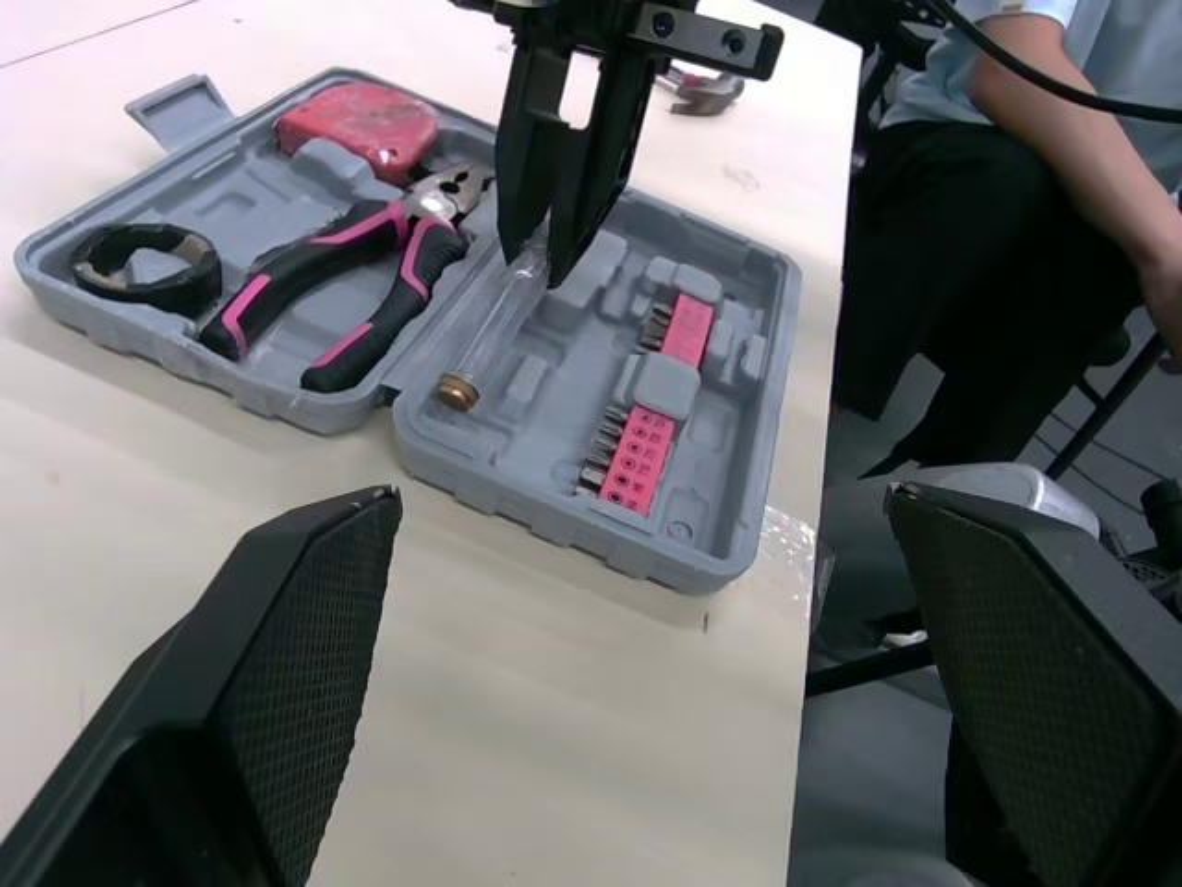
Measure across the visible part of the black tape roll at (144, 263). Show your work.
Real size ≈ 4.6 cm
Opposite edges: (77, 248), (219, 280)
Size in the image = √((219 − 77)² + (280 − 248)²) = 146 px
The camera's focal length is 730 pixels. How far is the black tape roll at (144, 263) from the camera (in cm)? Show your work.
Depth = focal length × real size / size in the image = 730 × 4.6 / 146 = 23.0 cm
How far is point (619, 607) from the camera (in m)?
0.224
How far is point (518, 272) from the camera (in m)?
0.244
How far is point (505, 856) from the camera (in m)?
0.173
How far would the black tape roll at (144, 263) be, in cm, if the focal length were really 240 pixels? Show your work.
Depth = focal length × real size / size in the image = 240 × 4.6 / 146 = 7.6 cm
